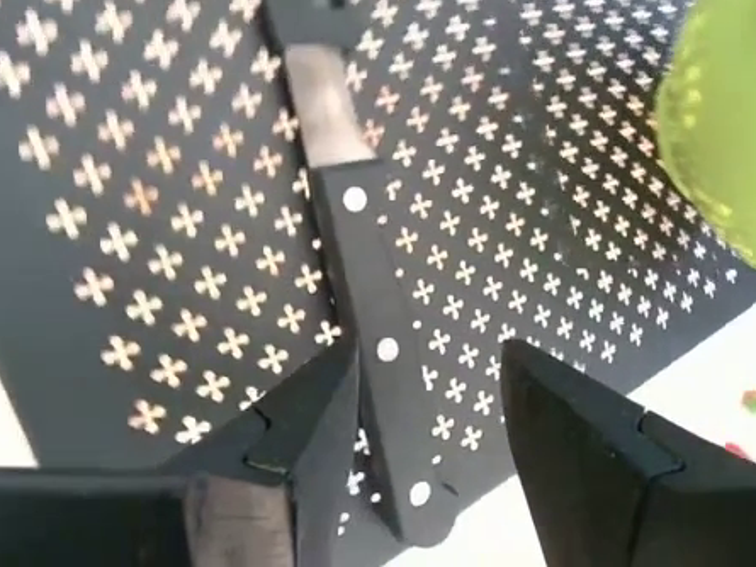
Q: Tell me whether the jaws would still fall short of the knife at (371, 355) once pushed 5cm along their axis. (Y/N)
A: N
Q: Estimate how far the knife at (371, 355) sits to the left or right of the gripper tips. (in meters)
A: Left: 0.012m
